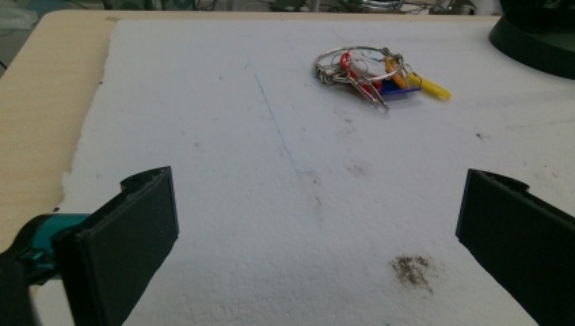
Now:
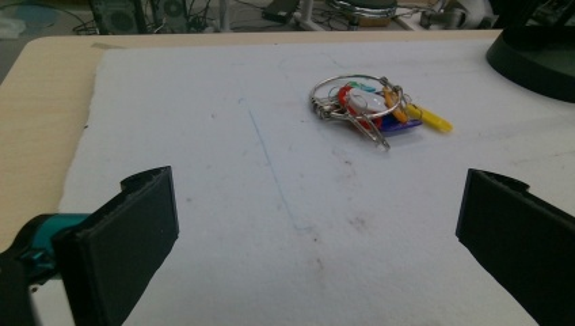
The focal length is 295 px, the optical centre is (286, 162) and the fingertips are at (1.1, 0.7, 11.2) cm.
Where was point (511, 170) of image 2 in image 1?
[507, 133]
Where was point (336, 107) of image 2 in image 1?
[339, 73]
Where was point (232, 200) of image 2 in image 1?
[237, 147]
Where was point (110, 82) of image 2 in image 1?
[124, 46]
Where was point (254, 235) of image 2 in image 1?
[257, 176]
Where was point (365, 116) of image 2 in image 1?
[366, 79]
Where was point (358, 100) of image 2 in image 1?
[359, 64]
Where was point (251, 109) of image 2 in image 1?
[257, 73]
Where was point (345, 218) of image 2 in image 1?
[343, 165]
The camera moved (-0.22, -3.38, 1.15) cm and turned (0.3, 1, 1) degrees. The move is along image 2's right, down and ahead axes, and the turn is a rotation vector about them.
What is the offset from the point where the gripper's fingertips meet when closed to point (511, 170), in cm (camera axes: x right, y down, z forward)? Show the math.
In image 1: (507, 133)
Lens distortion: small
Without the rotation = (507, 133) rotated by (-0.3, -1, -1) degrees = (498, 131)
Disparity in y = 131 − 170 = -39 px
Pixels from centre = 131 − 162 = -31 px
Depth = (focal length × move down − pixels from centre × move ahead) ÷ disparity = (295 × (-3.38) − (-31) × 1.15) ÷ (-39) = (-997.1 − (-35.65)) ÷ (-39) = -961.45 ÷ (-39) = 24.7 cm
Right of the camera ≈ 19.2 cm
Down from the camera ≈ 0.7 cm
Offset = (right, down, depth) − fingertips = (19.2, 0.7, 24.7) − (1.1, 0.7, 11.2) = (18.1, 0.0, 13.5) cm
Between the fingers? no
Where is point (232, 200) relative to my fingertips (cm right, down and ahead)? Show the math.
In image 1: (237, 147)
Lens distortion: small
Without the rotation = (237, 147) rotated by (-0.3, -1, -1) degrees = (231, 149)
Disparity in y = 149 − 200 = -51 px
Pixels from centre = 149 − 162 = -13 px
Depth = (focal length × move down − pixels from centre × move ahead) ÷ disparity = (295 × (-3.38) − (-13) × 1.15) ÷ (-51) = (-997.1 − (-14.95)) ÷ (-51) = -982.15 ÷ (-51) = 19.3 cm
Right of the camera = (x − centre x) × depth ÷ focal length = (232 − 286) × 19.3 ÷ 295 = -3.5 cm
Down from the camera = (y − centre y) × depth ÷ focal length = (200 − 162) × 19.3 ÷ 295 = 2.5 cm
Offset = (right, down, depth) − fingertips = (-3.5, 2.5, 19.3) − (1.1, 0.7, 11.2) = (-4.6, 1.8, 8.1) cm
Between the fingers? no
